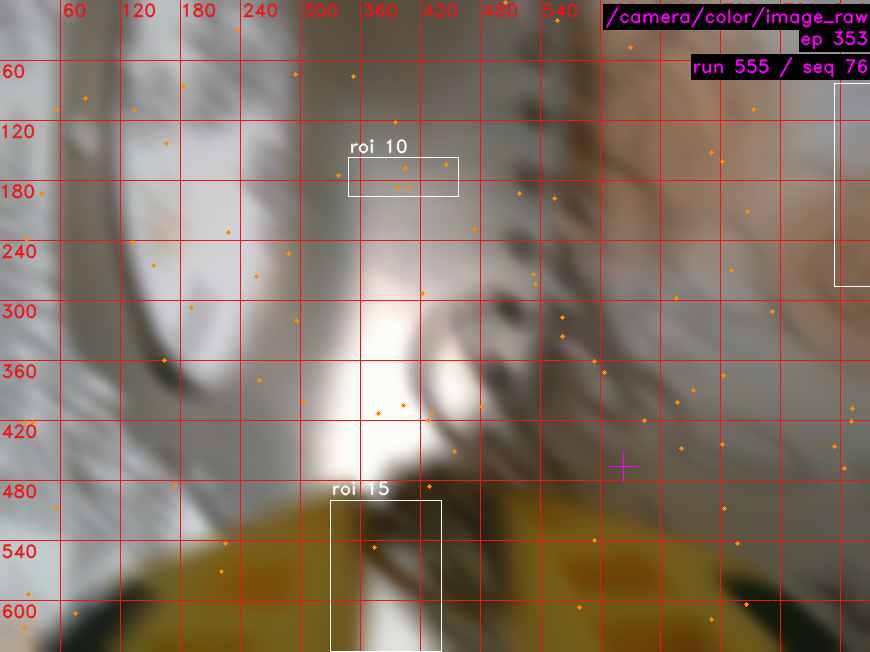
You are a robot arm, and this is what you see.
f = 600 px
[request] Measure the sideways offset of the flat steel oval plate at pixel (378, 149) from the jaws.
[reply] Left: 0.009 meters.
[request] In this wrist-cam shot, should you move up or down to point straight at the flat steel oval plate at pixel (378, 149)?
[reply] Up.
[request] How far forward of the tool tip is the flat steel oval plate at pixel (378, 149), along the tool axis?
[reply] 0.035 meters.
